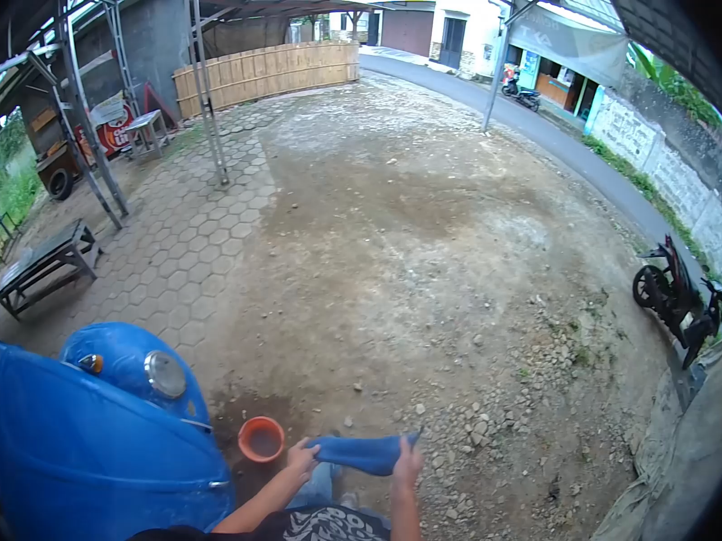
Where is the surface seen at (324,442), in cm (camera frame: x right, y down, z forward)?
(-8.2, 41.2, 57.0)

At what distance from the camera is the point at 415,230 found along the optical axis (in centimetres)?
231.7

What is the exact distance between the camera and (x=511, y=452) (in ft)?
3.94

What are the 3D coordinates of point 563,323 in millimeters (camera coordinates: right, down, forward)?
(1650, 408, 1780)

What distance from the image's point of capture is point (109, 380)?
0.68m

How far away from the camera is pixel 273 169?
2.76 meters

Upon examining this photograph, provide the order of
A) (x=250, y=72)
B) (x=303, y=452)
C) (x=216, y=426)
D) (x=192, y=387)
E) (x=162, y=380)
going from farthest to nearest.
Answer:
(x=250, y=72), (x=216, y=426), (x=192, y=387), (x=162, y=380), (x=303, y=452)

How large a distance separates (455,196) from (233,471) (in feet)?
9.85

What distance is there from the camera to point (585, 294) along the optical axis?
194.9cm

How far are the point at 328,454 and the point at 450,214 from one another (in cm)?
236.2

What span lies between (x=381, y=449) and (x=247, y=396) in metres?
1.20

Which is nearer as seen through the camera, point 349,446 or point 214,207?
point 349,446

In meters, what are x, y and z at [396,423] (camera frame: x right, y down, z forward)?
(0.210, 0.854, 1.373)

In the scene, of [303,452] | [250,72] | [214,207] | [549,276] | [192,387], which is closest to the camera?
[303,452]

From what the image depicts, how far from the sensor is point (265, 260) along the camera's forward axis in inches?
80.58

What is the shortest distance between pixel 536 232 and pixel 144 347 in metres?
3.30

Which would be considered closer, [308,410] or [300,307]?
[308,410]

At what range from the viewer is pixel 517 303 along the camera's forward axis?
76.71 inches

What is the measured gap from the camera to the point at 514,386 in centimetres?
149.2

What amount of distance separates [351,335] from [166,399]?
115.6 cm

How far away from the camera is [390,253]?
210.7 centimetres

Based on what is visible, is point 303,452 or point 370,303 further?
point 370,303

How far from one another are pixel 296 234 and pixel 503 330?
178.9 centimetres
